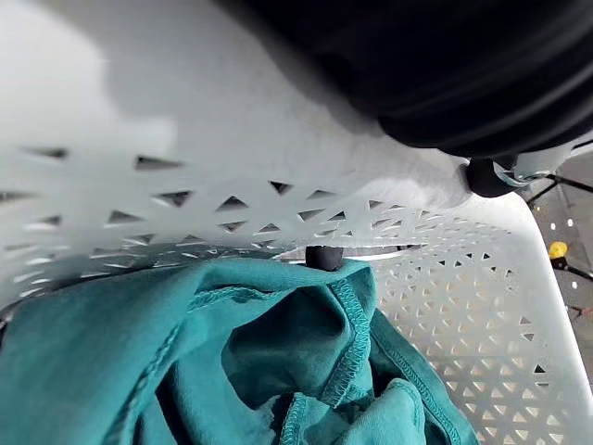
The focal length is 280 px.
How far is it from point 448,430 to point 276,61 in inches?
7.65

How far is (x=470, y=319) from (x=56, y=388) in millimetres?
195

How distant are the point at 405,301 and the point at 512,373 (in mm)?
70

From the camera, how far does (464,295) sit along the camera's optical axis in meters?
0.174

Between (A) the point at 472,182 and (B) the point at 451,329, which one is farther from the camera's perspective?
(B) the point at 451,329

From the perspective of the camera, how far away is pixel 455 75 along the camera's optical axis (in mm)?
43

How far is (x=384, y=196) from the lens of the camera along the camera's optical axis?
0.242ft

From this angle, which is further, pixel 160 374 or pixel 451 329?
pixel 451 329

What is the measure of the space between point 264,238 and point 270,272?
1.1cm

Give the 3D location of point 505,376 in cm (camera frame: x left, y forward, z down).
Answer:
(-11.9, 16.3, 8.6)

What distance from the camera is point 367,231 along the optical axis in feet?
0.343

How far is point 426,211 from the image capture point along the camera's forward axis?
9.4 cm

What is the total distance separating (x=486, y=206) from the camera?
118 mm

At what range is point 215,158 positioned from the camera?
48 mm

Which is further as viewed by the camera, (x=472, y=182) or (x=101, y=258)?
(x=472, y=182)

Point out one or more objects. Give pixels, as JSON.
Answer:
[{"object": "teal cloth", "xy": [184, 352]}]

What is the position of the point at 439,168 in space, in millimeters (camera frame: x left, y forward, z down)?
(-39, 79, -18)

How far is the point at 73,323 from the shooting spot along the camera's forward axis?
6.1cm
